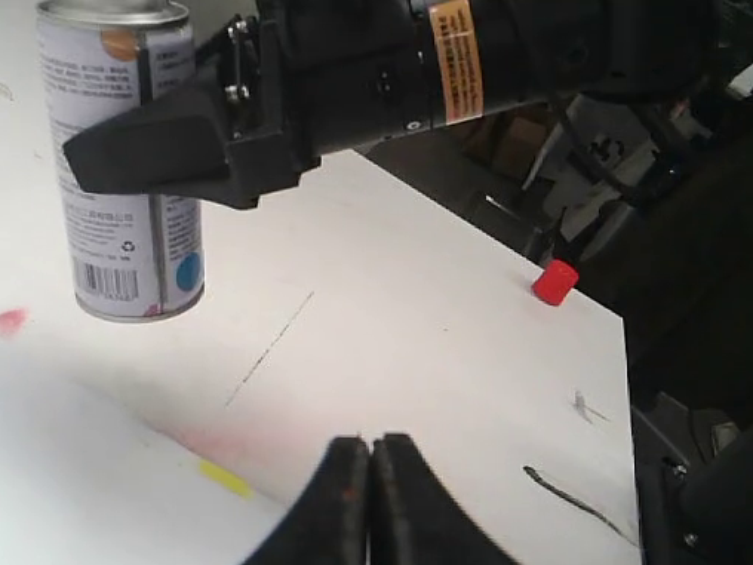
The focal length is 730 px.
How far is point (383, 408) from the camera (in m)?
0.49
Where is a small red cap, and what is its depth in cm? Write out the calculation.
Location: (555, 282)
Opposite edges: (542, 301), (568, 263)
Span in the image = √((568 - 542)² + (301 - 263)²) = 46 px
Actual span ≈ 4.6 cm
Depth = focal length × actual span / span in the image = 730 × 4.6 / 46 = 73.0 cm
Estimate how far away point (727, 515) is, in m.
0.51
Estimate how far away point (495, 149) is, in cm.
342.6
